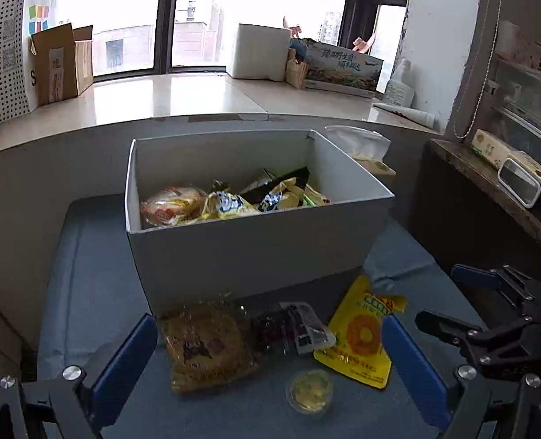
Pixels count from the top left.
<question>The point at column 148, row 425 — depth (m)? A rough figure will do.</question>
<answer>0.17</answer>
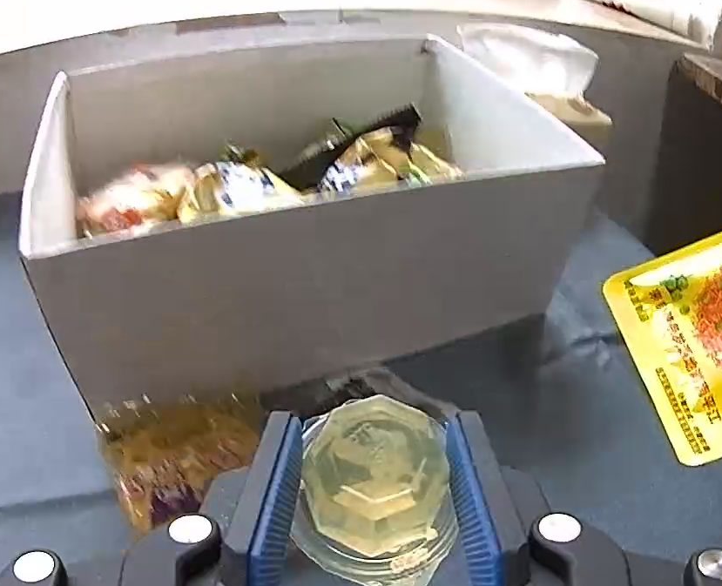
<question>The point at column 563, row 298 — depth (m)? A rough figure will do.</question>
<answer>0.36</answer>
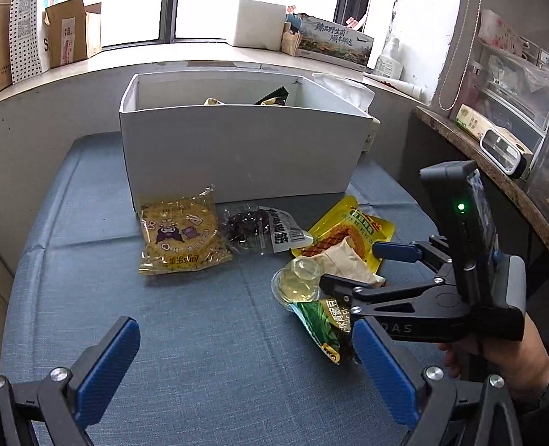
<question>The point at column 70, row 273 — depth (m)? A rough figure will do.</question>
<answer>0.19</answer>
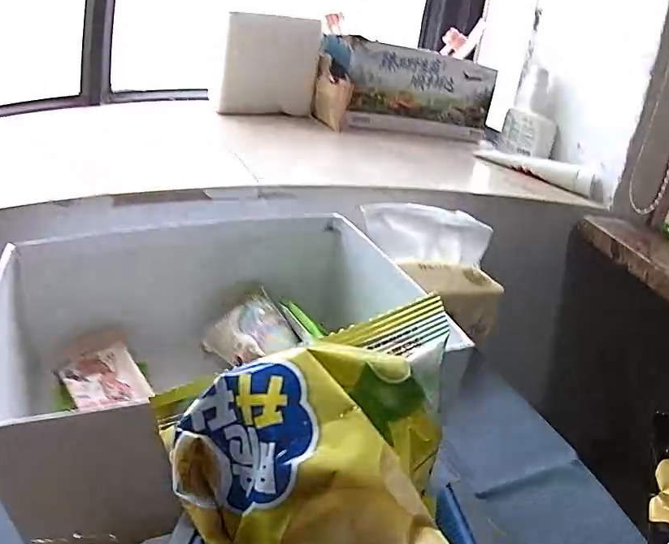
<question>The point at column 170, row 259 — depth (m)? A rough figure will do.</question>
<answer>0.40</answer>
